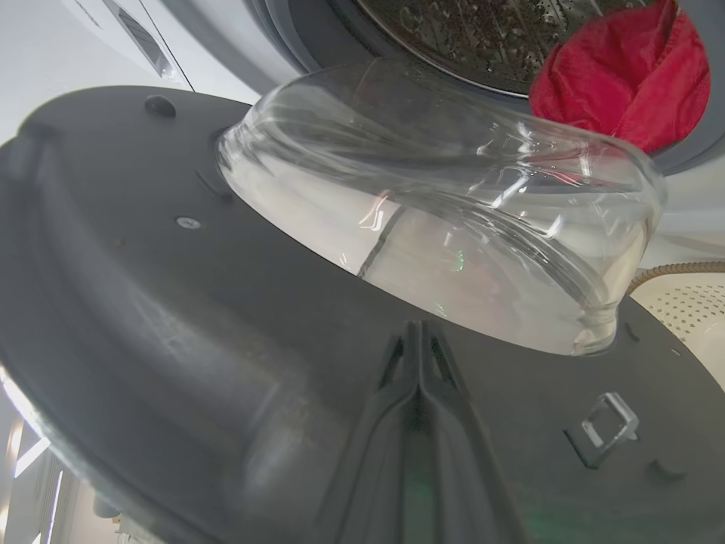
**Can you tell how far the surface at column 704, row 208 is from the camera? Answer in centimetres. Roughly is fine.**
30 cm.

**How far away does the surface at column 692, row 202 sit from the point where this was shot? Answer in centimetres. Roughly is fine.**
Its depth is about 30 cm.

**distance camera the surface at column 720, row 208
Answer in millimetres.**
About 291 mm.

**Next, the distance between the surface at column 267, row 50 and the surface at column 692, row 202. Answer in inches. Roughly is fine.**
Estimated: 15 in.

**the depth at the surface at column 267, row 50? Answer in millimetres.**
322 mm from the camera.

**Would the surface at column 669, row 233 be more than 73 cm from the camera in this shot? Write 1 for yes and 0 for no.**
0

